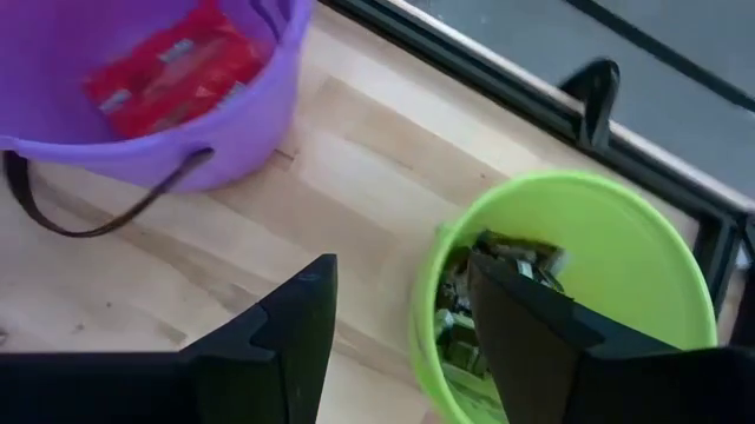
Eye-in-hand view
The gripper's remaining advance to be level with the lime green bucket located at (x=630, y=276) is 4 in.
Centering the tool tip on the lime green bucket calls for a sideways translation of 5 in right.
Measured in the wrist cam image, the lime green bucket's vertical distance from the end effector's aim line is 2 in down.
